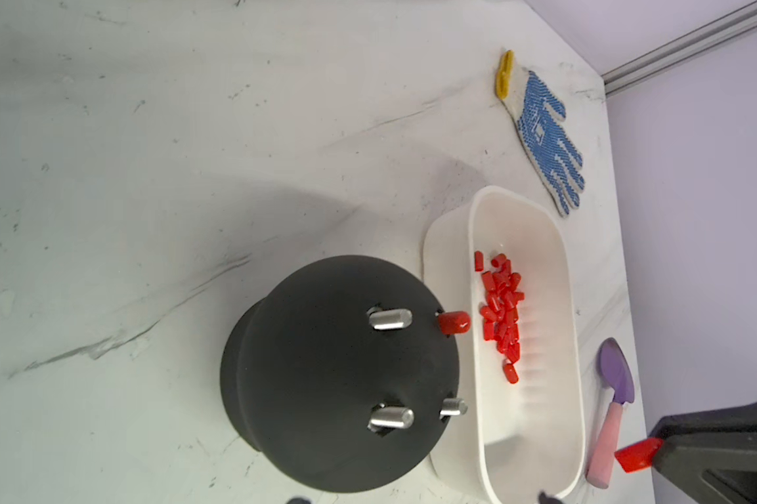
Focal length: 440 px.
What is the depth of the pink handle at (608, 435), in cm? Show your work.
Actual span ≈ 10.4 cm
Edges: (596, 486), (617, 402)
Apparent span = √((617 - 596)² + (486 - 402)²) = 87 px
Distance from the camera = focal length × actual span / apparent span = 440 × 10.4 / 87 = 52.6 cm
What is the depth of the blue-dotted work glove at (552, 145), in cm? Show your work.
Actual span ≈ 21.9 cm
Edges: (506, 52), (579, 197)
Apparent span = √((579 - 506)² + (197 - 52)²) = 162 px
Distance from the camera = focal length × actual span / apparent span = 440 × 21.9 / 162 = 59.5 cm
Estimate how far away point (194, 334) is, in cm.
24.9
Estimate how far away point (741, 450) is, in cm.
15.8
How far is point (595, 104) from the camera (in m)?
0.759
